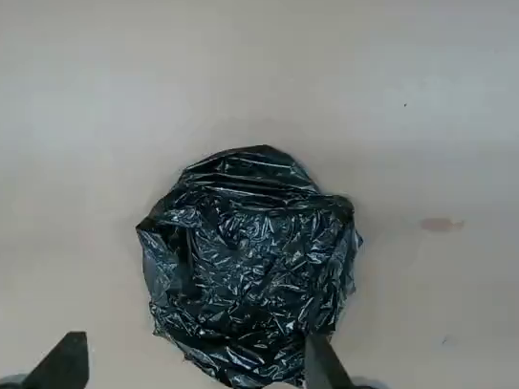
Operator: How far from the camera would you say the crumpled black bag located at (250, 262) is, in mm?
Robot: I'd say 594 mm.
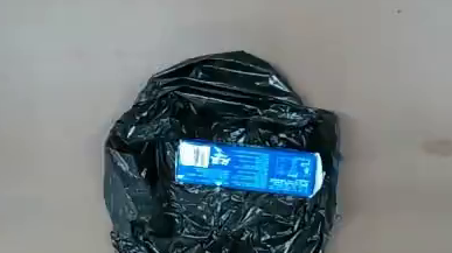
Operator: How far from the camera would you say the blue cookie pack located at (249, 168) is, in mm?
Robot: I'd say 573 mm.
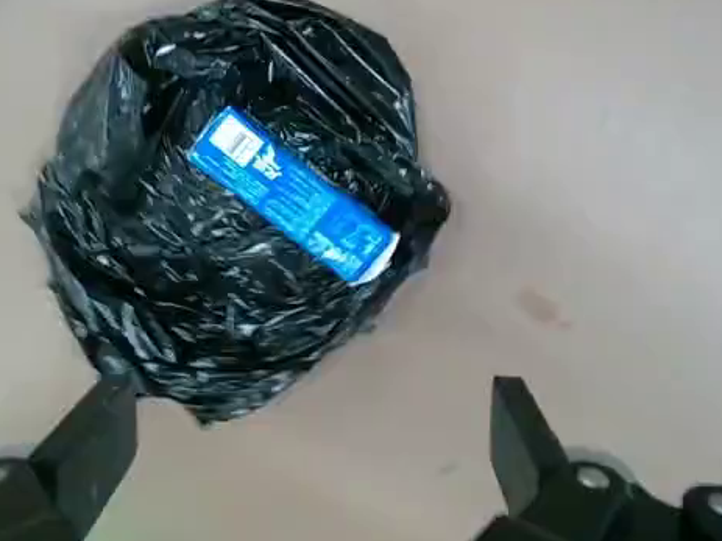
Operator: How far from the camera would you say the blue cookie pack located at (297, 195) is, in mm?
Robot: I'd say 489 mm.
